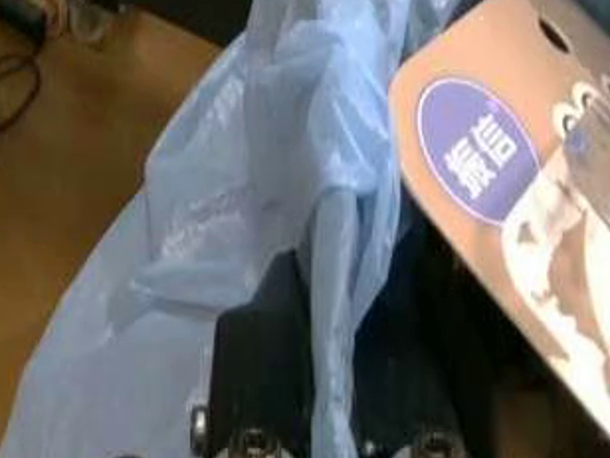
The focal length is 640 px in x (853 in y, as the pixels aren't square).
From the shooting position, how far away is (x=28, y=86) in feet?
3.987

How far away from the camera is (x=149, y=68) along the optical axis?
4.530ft

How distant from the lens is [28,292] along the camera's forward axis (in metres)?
0.996

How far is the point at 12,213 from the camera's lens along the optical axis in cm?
105.8
